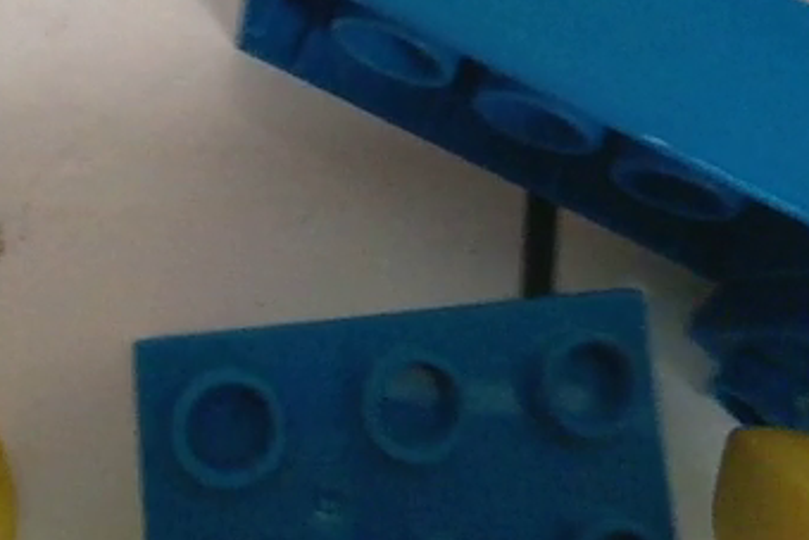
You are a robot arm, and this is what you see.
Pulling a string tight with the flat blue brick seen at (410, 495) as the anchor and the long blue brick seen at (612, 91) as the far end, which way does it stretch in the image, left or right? Right
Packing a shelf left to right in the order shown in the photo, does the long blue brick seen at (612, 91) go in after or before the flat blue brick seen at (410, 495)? After
